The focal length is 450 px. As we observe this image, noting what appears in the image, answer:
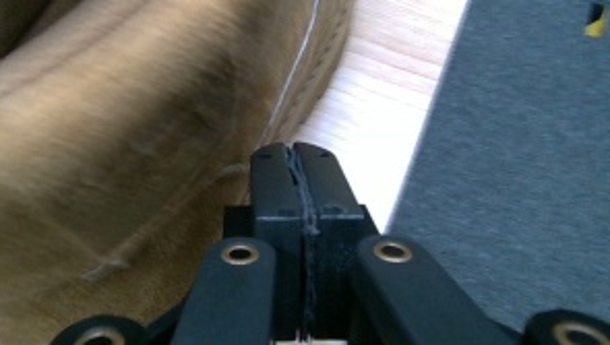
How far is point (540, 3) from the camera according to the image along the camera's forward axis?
47.25 inches

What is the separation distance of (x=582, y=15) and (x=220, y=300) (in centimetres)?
139.4

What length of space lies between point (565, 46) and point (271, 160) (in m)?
1.258

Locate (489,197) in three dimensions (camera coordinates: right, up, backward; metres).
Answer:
(0.369, -0.049, -0.967)

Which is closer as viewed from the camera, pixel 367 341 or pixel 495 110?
pixel 367 341

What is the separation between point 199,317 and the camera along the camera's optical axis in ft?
0.187

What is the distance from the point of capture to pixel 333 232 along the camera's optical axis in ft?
0.258

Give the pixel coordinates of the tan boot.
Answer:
(50, 118)

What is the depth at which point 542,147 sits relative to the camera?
102.6cm

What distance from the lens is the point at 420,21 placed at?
246 mm

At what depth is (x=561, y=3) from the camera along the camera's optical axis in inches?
47.43

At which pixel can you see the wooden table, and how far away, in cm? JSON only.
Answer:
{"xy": [393, 77], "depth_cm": 22.9}

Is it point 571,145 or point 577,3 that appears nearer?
point 571,145

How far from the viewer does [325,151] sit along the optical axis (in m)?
0.109

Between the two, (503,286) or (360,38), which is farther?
(503,286)

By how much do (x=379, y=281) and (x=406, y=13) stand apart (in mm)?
214

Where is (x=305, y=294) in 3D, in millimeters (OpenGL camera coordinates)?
(0, -21, -81)

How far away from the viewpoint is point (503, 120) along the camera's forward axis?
104.3 centimetres

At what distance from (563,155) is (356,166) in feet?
3.181
